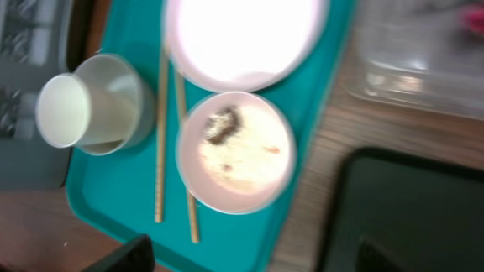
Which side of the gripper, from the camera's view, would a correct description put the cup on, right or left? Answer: left
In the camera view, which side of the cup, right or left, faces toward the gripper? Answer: right
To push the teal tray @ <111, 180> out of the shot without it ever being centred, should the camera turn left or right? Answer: right
